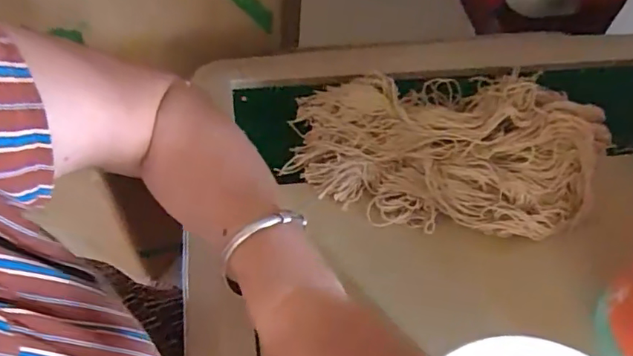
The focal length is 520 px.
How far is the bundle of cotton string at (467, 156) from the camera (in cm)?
51.4
